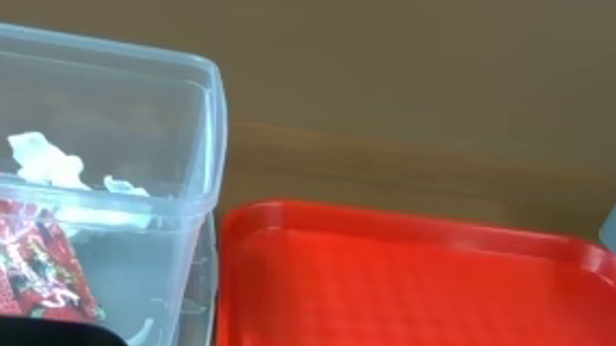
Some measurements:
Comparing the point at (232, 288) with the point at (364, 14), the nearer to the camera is the point at (232, 288).
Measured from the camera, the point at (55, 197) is 266 mm away.
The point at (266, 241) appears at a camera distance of 455 mm.
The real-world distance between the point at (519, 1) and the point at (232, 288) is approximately 370 mm.
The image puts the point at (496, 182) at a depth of 619 mm.
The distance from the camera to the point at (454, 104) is 644 mm.
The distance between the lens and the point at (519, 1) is 606 mm.
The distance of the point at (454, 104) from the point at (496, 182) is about 81 mm.
